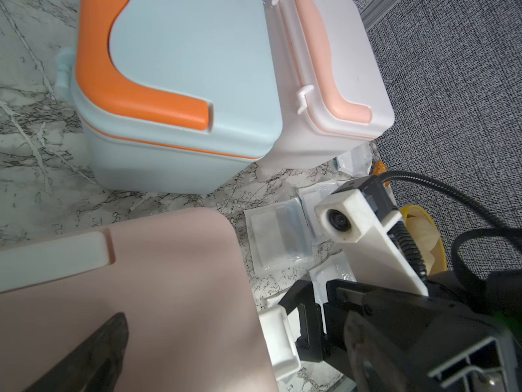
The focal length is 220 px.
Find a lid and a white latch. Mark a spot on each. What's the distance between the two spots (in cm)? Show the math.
Lid: at (175, 61), depth ≈ 14.4 cm
White latch: at (303, 91), depth ≈ 24.8 cm
Gap in the image plane ≈ 12.3 cm
Depth gap = 24.8 − 14.4 = 10.4 cm
Straight-line distance = √(gap in the image plane² + depth gap²) = √(12.3² + 10.4²) = 16.1 cm
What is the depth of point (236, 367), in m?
0.11
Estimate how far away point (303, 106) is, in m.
0.25
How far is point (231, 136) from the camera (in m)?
0.16
